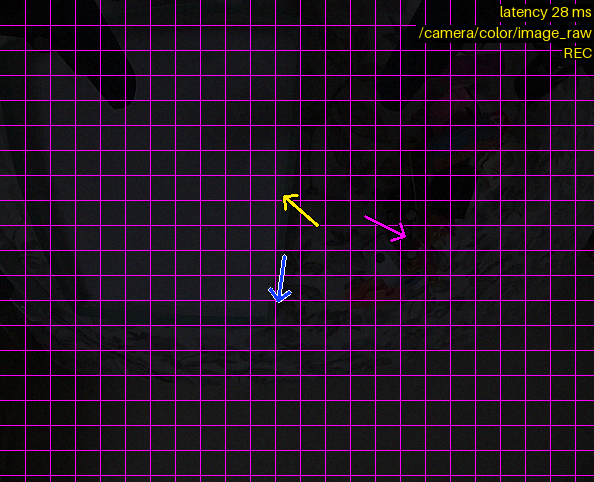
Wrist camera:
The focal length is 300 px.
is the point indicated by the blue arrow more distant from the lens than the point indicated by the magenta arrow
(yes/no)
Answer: Yes
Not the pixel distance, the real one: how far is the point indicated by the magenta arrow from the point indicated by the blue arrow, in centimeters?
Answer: 15.6 cm
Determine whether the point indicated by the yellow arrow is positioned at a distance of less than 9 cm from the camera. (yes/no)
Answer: No
